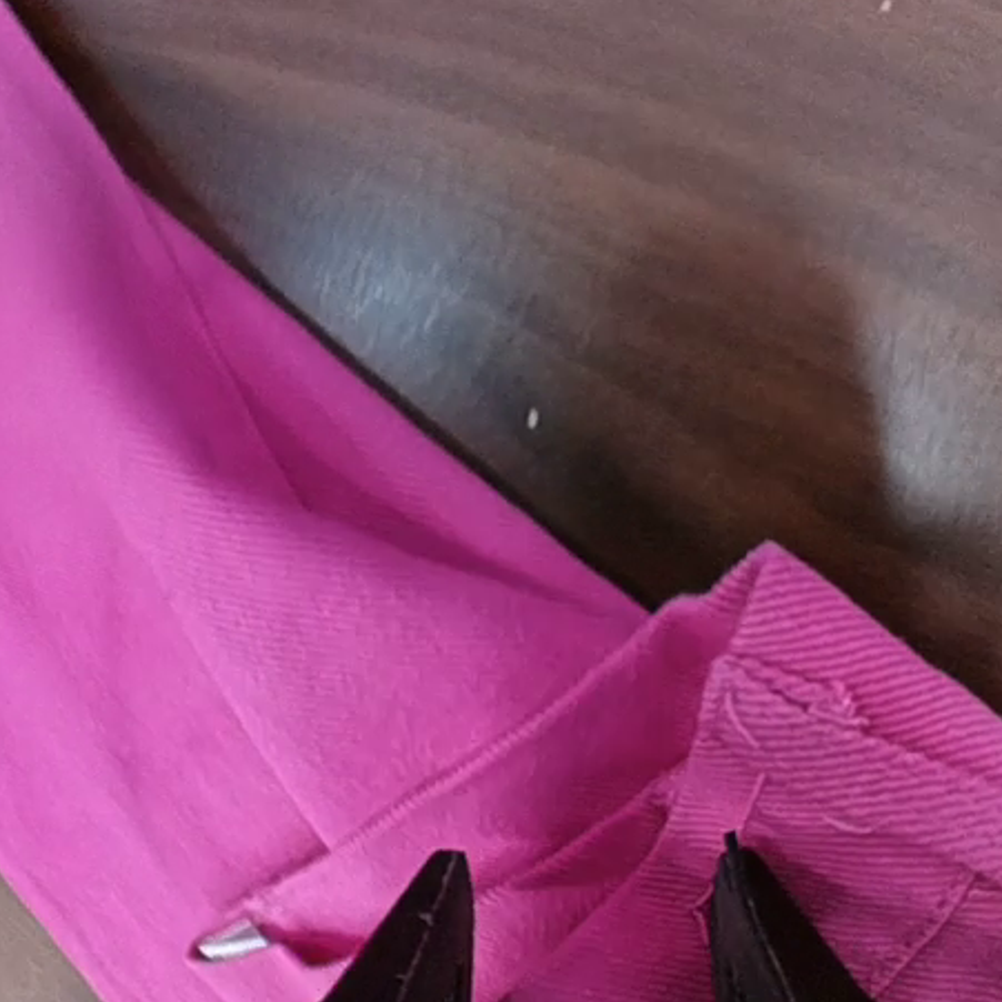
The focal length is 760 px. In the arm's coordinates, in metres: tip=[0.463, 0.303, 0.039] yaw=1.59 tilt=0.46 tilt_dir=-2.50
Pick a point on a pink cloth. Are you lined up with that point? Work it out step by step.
Pink cloth: pixel (221, 652)
Going straight down, the gripper lands at: (608, 859)
Offset right in the image ≈ -0.071 m
Offset up in the image ≈ 0.025 m
Image right, in the arm's axes = (cos(yaw), sin(yaw)) = (cos(1.59), sin(1.59)) = (-0.019, 1.000)
Image up, in the arm's axes = (-sin(yaw), cos(yaw)) = (-1.000, -0.019)
Move = offset right × image right + offset up × image up = -0.071 × (-0.019, 1.000) + 0.025 × (-1.000, -0.019) = (-0.024, -0.071) m
Goal = tip + move = (0.463, 0.303) + (-0.024, -0.071) = (0.439, 0.232) m
Length of the move = √((-0.024)² + (-0.071)²) = 0.075 m
Lined up (within 0.02 m)? 0.075 ≥ 0.02, so no
